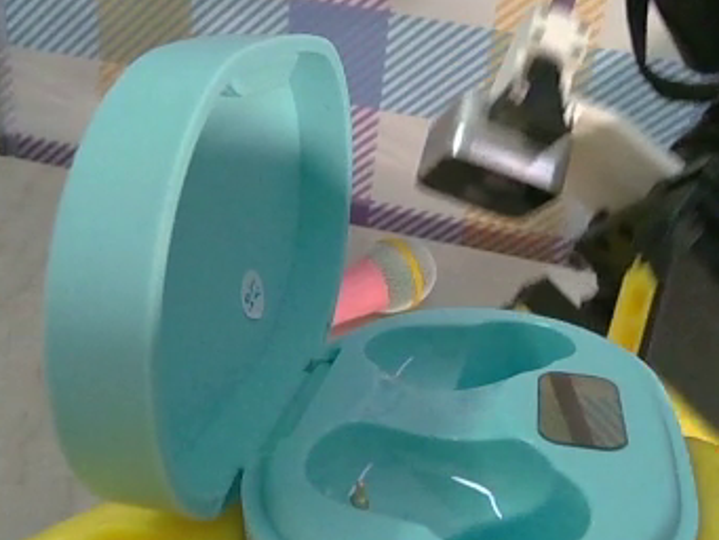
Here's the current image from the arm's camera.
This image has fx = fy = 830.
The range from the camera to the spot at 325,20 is seventy centimetres.
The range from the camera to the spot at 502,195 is twenty-seven centimetres.
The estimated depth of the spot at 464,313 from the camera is ten centimetres.
